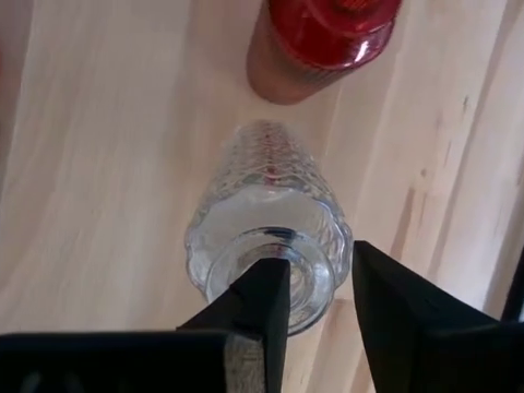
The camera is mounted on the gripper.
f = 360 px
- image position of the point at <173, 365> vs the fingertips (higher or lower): lower
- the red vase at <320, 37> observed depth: 12.0 centimeters
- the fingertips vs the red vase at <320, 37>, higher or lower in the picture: lower
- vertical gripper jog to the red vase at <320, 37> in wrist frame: up: 6.4 centimeters
